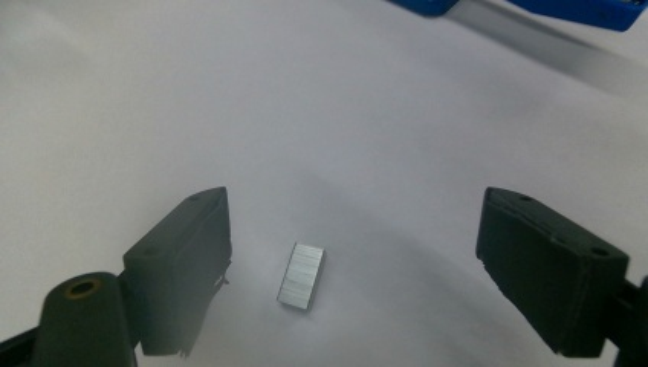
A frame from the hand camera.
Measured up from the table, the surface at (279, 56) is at 0.0 centimeters.
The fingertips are 3.5 centimeters off the table.
